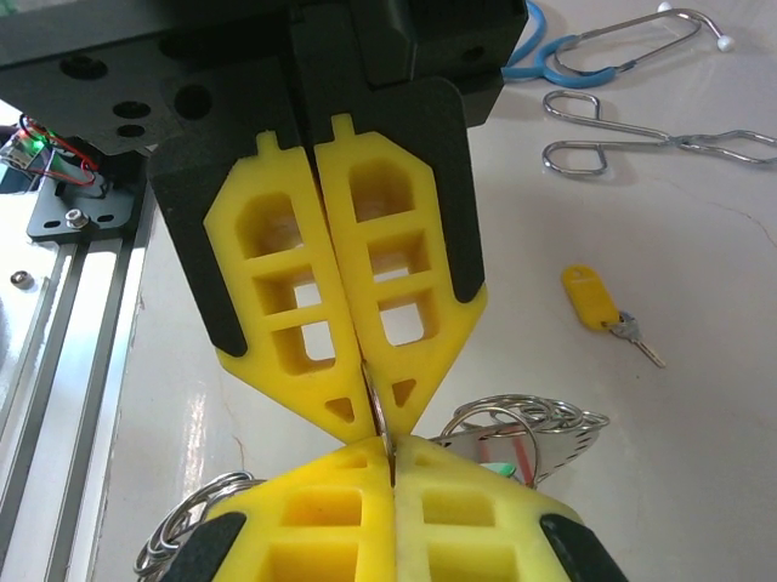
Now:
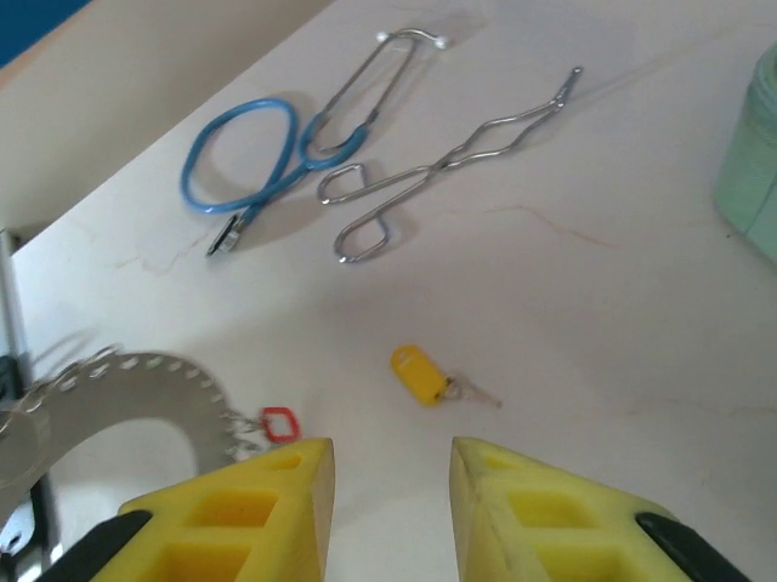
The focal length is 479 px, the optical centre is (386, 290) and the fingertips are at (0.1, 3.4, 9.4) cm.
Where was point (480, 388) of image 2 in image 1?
[647, 341]
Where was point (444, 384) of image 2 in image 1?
[615, 317]
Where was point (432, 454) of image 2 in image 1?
[578, 375]
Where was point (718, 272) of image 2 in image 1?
out of view
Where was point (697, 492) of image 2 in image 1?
out of view
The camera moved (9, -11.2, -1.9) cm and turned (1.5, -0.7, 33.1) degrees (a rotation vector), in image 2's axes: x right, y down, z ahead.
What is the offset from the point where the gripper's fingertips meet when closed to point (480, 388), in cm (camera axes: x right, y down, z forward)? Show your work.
In image 1: (647, 341)
Lens distortion: small
Without the rotation = (647, 341) rotated by (-1.5, 0.7, -33.1) degrees = (643, 200)
Parallax in y = 200 - 388 = -188 px
Pixels from centre = 200 - 290 = -90 px
Depth = (focal length · move down - pixels from centre · move ahead) / parallax = (479 · (-11.2) - (-90) · (-1.9)) / (-188) = (-5364.8 - 171) / (-188) = -5535.8 / (-188) = 29.4 cm
Right of the camera = (x - centre x) · depth / focal length = (480 - 386) · 29.4 / 479 = 5.8 cm
Down from the camera = (y - centre y) · depth / focal length = (388 - 290) · 29.4 / 479 = 6.0 cm
From the fingertips = (right, down, depth) - fingertips = (5.8, 6.0, 29.4) - (0.1, 3.4, 9.4) = (5.7, 2.6, 20.0) cm
Is that point where the fingertips would close? no
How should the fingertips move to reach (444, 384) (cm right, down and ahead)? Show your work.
In image 1: (615, 317)
Lens distortion: small
Without the rotation = (615, 317) rotated by (-1.5, 0.7, -33.1) degrees = (602, 197)
Parallax in y = 197 - 384 = -187 px
Pixels from centre = 197 - 290 = -93 px
Depth = (focal length · move down - pixels from centre · move ahead) / parallax = (479 · (-11.2) - (-93) · (-1.9)) / (-187) = (-5364.8 - 176.7) / (-187) = -5541.5 / (-187) = 29.6 cm
Right of the camera = (x - centre x) · depth / focal length = (444 - 386) · 29.6 / 479 = 3.6 cm
Down from the camera = (y - centre y) · depth / focal length = (384 - 290) · 29.6 / 479 = 5.8 cm
From the fingertips = (right, down, depth) - fingertips = (3.6, 5.8, 29.6) - (0.1, 3.4, 9.4) = (3.5, 2.4, 20.2) cm
Is that point where the fingertips would close? no
